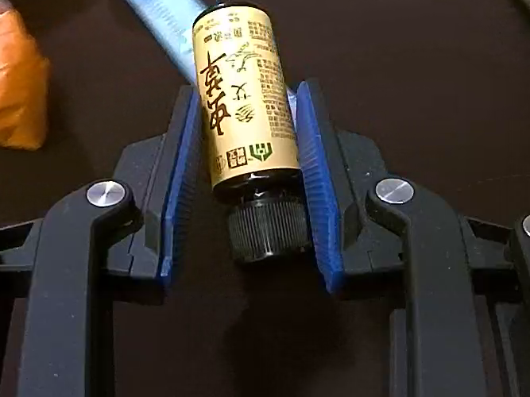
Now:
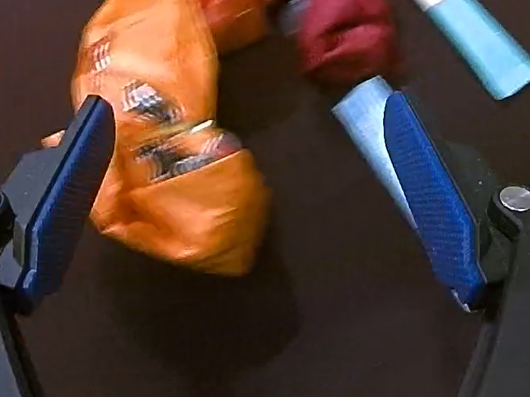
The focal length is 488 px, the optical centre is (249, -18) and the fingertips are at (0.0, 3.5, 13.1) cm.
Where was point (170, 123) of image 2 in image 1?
out of view
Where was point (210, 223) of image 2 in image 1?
out of view
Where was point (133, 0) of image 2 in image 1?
out of view
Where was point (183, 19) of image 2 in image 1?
out of view
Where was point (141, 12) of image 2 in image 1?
out of view
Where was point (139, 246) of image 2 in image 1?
out of view
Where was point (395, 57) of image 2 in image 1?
out of view
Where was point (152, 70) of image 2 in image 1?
out of view
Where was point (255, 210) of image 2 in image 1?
[29, 72]
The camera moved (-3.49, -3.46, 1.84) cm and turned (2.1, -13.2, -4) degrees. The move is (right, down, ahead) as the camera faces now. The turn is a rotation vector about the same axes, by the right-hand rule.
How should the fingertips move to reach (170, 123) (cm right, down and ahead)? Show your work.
Same point in image 1: out of view, so can't triangulate
Estimated depth ≈ 12.8 cm
Right of the camera ≈ -2.2 cm
Down from the camera ≈ 3.9 cm
From the fingertips = (right, down, depth) - fingertips = (-2.2, 3.9, 12.8) - (0.0, 3.5, 13.1) = (-2.2, 0.4, -0.3) cm
Would the fingertips close on that exact spot? maybe
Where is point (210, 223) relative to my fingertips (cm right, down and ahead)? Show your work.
Same point in image 1: out of view, so can't triangulate
Estimated depth ≈ 11.4 cm
Right of the camera ≈ -1.0 cm
Down from the camera ≈ 6.2 cm
From the fingertips = (right, down, depth) - fingertips = (-1.0, 6.2, 11.4) - (0.0, 3.5, 13.1) = (-1.0, 2.7, -1.7) cm
Would the fingertips close on that exact spot? no
